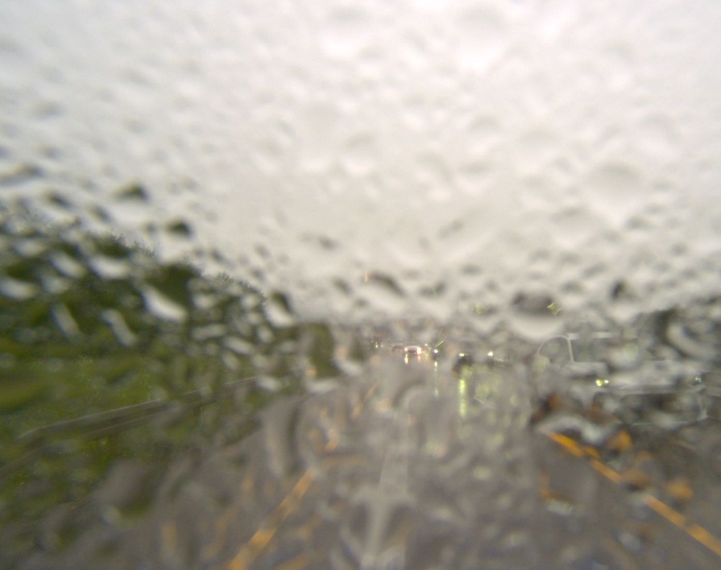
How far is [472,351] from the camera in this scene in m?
25.8

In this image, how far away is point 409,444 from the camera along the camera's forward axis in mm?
8258

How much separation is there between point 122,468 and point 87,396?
10.7 m

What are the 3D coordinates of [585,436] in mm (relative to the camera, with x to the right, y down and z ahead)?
(3695, 2465, 7889)

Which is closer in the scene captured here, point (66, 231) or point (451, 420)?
point (451, 420)

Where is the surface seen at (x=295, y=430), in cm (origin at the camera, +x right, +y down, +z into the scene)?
(-119, 280, 981)

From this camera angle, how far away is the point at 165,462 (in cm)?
765

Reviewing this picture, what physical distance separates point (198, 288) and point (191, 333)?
15.5ft

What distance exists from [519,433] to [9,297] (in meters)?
41.2

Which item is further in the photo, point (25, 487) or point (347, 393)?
point (347, 393)

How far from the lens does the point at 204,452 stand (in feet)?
28.7

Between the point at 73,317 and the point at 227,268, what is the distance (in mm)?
23542

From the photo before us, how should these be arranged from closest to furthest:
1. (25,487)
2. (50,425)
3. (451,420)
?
(25,487), (451,420), (50,425)

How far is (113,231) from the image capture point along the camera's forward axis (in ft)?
193

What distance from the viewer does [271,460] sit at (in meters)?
7.37

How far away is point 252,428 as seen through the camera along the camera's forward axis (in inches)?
432

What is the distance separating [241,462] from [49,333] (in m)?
39.7

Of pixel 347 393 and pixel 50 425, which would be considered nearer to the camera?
pixel 50 425

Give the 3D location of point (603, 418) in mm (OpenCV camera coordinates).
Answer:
(3713, 2028, 7345)

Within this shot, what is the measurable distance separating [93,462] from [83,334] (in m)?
42.0

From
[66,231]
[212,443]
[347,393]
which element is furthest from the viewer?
[66,231]

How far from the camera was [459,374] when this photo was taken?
2305 cm

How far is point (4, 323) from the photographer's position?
3857 centimetres
